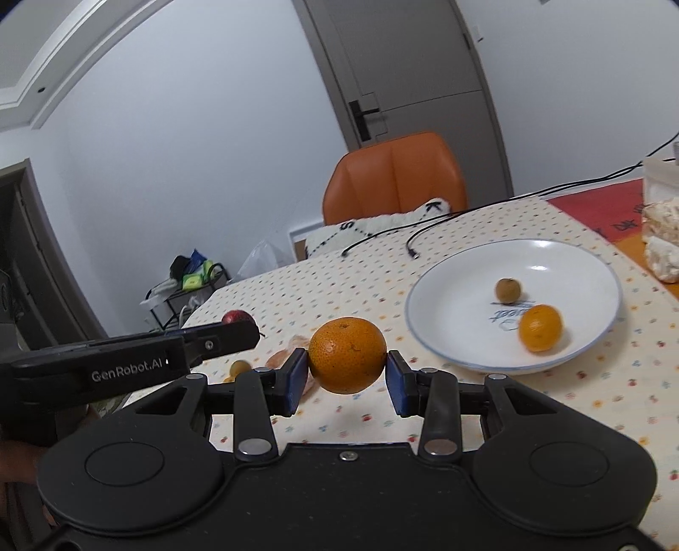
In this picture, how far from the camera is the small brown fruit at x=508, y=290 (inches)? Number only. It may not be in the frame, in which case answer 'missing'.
11.3
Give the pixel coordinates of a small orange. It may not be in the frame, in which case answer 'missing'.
x=540, y=327
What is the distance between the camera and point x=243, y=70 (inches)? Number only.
57.7
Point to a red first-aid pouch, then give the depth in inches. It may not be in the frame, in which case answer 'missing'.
missing
